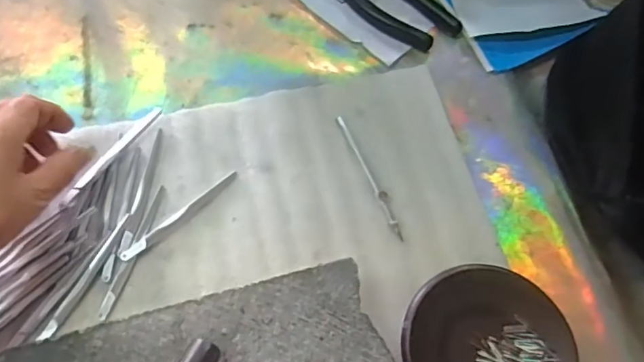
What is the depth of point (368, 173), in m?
0.412
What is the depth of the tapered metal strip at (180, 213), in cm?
39.7
